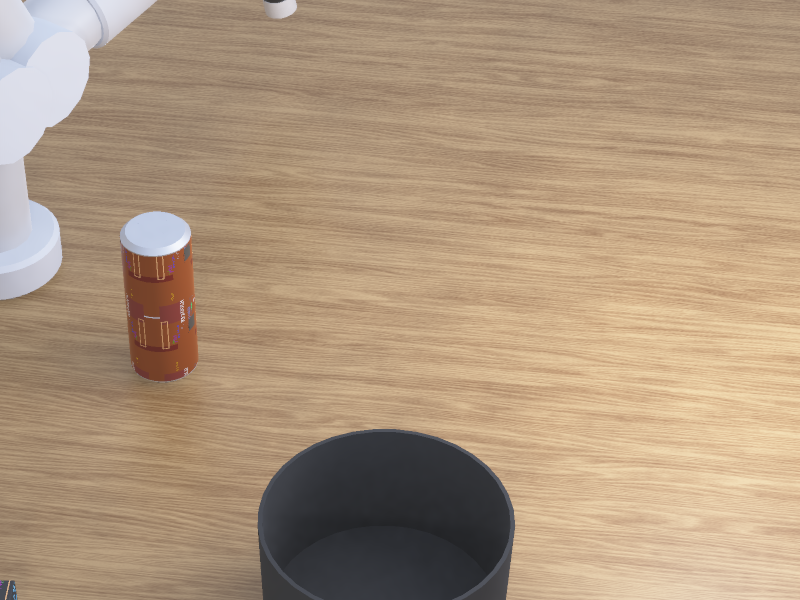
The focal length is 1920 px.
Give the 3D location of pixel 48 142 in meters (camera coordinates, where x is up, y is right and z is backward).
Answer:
(0.144, -0.320, -1.748)

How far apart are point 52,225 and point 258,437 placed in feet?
0.928

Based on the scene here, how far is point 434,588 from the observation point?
1340 mm

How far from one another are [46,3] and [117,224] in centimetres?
21.7

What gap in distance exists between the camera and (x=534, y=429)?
147.1cm

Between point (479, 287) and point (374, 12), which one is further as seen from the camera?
point (374, 12)

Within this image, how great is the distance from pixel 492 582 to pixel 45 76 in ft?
1.826

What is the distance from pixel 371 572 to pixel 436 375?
0.218 meters

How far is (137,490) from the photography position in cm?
141.2

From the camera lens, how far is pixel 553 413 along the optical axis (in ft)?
4.874

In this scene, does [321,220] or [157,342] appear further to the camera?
[321,220]

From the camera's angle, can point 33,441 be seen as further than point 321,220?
No

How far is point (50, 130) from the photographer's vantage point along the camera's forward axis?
1.763 metres

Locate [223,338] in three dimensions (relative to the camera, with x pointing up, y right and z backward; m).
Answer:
(-0.031, -0.142, -1.545)

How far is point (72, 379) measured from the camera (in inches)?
59.18

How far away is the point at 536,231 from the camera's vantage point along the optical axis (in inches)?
65.45

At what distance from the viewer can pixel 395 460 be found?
1345 millimetres

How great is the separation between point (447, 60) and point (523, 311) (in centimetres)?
38.2

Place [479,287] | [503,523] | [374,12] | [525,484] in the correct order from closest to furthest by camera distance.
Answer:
[503,523] → [525,484] → [479,287] → [374,12]

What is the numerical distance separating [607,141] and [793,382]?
13.73 inches

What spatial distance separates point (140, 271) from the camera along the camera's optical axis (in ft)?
4.685

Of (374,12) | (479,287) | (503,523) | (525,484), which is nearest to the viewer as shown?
(503,523)

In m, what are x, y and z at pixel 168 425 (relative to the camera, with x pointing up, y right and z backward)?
(-0.096, -0.177, -1.466)
